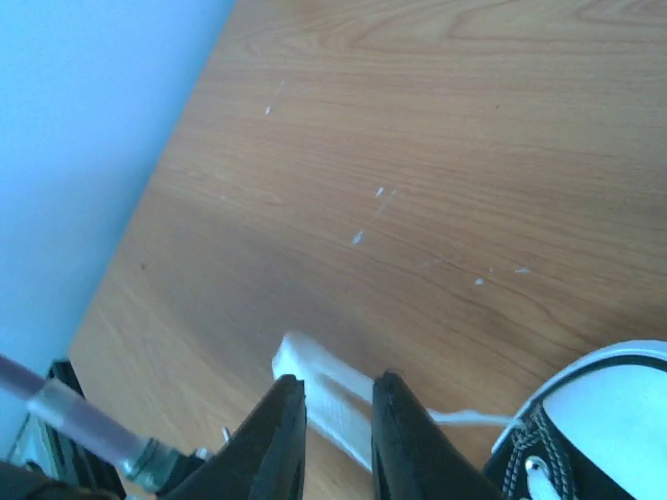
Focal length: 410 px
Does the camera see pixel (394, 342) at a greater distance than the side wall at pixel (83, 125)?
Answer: no
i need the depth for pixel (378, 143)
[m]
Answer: 0.325 m from the camera.
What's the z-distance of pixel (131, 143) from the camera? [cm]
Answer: I'd estimate 62.1 cm.
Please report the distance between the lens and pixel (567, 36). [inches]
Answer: I'd say 9.8 in.
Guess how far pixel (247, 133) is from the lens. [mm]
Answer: Depth: 462 mm.
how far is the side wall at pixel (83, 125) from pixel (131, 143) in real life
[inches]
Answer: I'd say 2.6 in.
